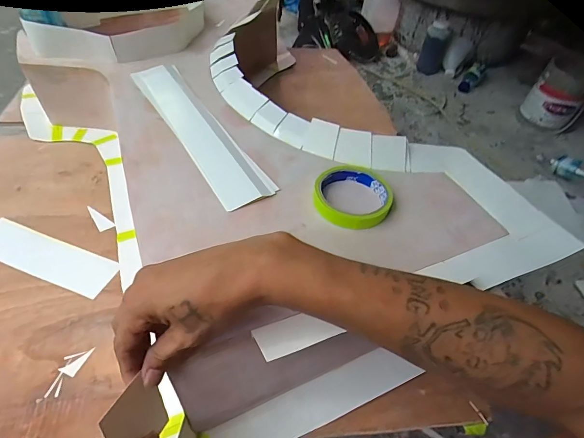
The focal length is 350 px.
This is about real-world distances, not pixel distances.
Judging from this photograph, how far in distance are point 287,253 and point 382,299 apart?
7.0cm

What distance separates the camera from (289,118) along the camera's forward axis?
498 mm

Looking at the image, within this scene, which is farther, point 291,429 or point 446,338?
point 291,429

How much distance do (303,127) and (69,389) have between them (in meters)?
0.428

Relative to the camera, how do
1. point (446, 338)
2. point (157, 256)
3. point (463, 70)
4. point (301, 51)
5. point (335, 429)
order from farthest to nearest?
point (463, 70)
point (301, 51)
point (335, 429)
point (157, 256)
point (446, 338)

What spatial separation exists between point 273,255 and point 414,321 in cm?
10.2

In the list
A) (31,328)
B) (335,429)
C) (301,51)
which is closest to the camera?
(335,429)

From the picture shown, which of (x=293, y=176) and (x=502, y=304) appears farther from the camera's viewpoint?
(x=293, y=176)

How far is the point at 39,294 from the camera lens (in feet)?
1.514

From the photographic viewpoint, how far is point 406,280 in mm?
240

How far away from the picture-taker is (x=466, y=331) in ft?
0.728

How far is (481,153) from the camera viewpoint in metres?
1.177

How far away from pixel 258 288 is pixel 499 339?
156 mm

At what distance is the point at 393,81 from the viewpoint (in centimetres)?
141.4

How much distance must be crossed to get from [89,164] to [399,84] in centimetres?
123.9

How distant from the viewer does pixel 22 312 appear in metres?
0.444

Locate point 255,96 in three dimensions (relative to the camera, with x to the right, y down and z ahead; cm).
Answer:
(-5.6, -18.7, 53.1)

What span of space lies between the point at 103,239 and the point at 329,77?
2.207ft

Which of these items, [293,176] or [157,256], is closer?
[157,256]

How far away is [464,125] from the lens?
1.215 metres

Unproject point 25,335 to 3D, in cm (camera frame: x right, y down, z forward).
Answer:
(-32.7, 14.3, 42.6)

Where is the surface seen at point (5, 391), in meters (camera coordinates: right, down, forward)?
(-0.317, 0.190, 0.383)

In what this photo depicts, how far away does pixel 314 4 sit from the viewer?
1451mm
